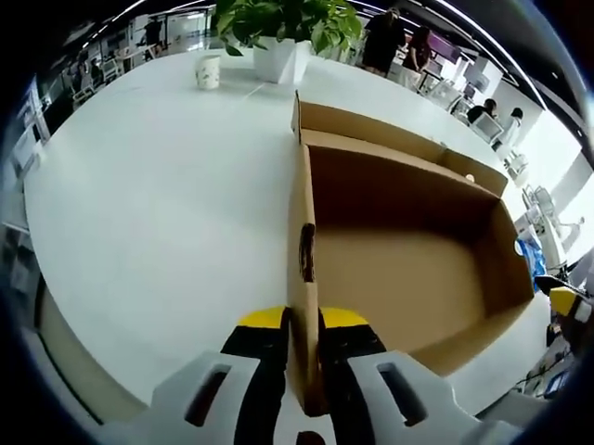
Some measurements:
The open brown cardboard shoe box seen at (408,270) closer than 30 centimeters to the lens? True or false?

true

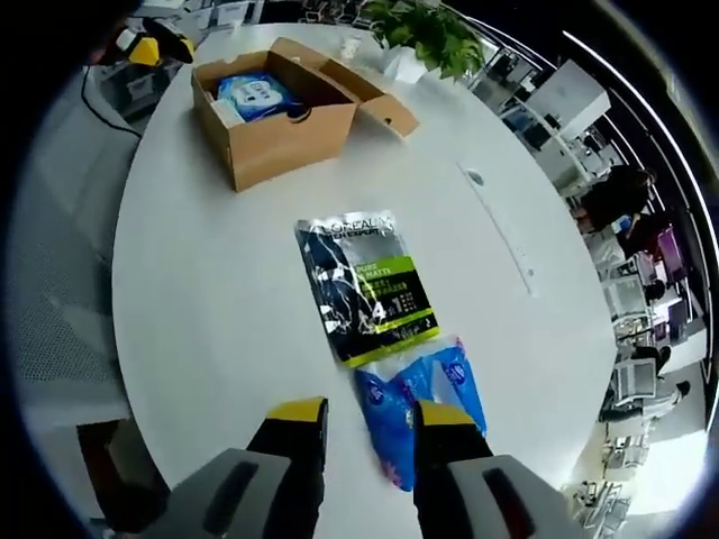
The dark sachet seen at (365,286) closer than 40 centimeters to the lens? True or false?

true

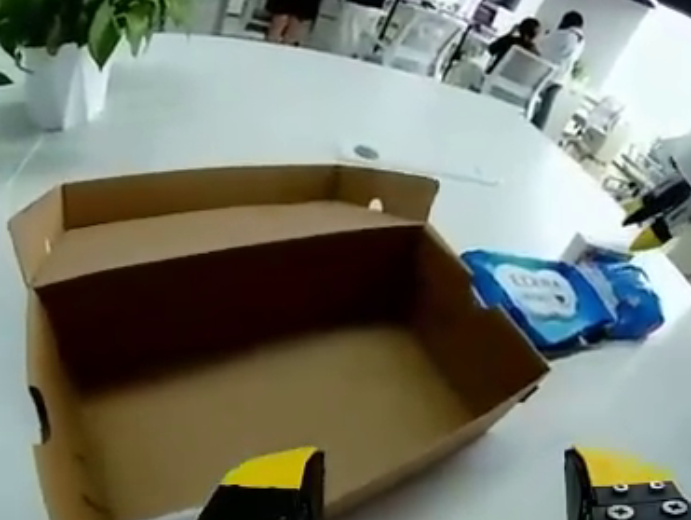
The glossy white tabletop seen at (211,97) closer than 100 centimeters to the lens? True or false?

true

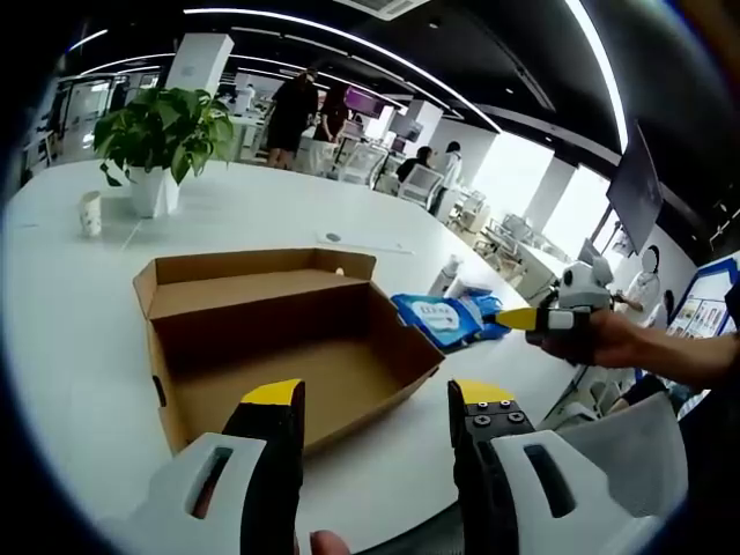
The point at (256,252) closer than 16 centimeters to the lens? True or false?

false

